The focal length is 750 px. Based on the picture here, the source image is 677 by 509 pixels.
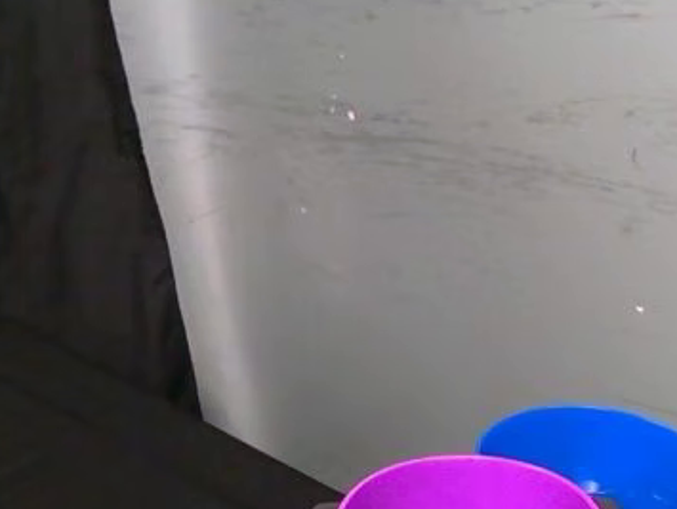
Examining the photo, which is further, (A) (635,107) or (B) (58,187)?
(B) (58,187)

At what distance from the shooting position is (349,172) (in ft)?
2.65

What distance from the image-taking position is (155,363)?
0.97 m

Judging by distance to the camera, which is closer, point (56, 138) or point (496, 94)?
point (496, 94)

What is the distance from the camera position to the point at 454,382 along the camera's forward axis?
0.79m

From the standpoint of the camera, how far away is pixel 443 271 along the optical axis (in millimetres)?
756

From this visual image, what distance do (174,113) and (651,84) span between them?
62.7 cm

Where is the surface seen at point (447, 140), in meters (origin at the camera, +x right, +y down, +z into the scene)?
(0.103, -0.108, 0.706)

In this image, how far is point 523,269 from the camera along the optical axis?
0.69 metres

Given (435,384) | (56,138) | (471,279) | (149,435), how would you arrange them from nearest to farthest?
(149,435) < (471,279) < (435,384) < (56,138)

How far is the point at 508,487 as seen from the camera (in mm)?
156

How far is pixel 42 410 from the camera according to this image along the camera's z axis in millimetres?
612

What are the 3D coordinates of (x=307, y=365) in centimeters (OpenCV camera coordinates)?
(-3.7, 14.2, 96.3)

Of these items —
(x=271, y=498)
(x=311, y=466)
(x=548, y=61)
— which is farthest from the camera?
(x=311, y=466)

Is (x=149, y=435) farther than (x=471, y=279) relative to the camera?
No

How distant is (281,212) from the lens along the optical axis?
35.70 inches

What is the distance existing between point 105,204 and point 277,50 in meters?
0.27

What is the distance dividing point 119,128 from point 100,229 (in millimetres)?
121

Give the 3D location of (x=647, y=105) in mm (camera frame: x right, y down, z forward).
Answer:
(238, -115, 564)

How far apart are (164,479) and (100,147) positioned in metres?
0.50

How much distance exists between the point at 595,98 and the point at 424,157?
0.616ft

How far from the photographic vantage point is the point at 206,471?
515 millimetres

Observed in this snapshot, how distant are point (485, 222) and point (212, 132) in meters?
0.40
